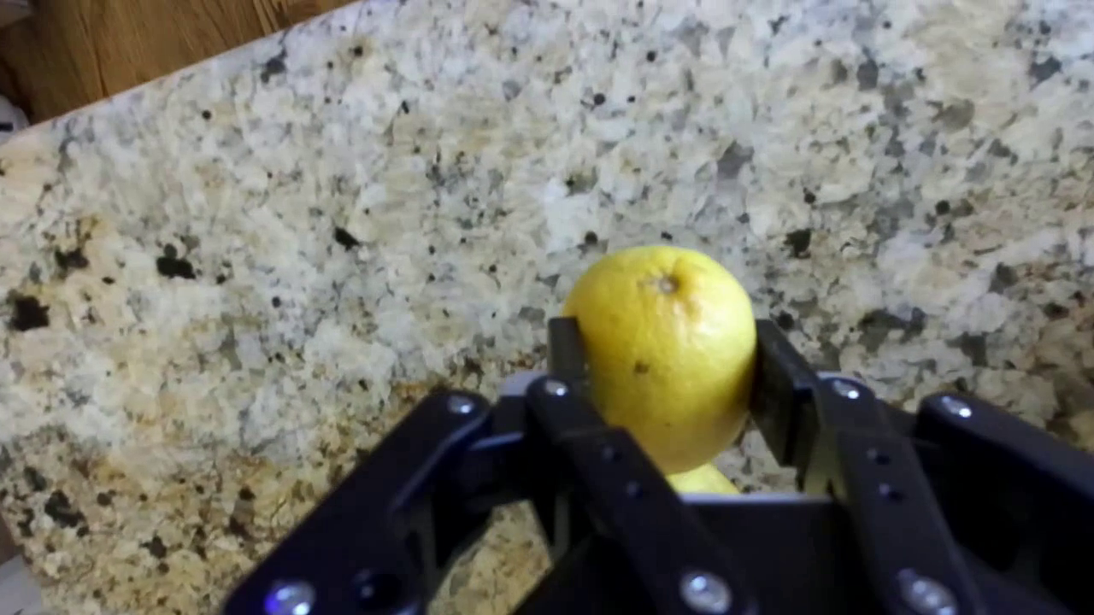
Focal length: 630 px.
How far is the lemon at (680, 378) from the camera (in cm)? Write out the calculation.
Actual size ≈ 5.9 cm
Endpoints: (636, 248), (708, 462)
Size in the image = √((708 - 636)² + (462 - 248)²) = 226 px
Depth = focal length × actual size / size in the image = 630 × 5.9 / 226 = 16.4 cm
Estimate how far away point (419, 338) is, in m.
0.250
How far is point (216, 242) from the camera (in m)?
0.255
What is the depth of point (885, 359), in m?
0.223
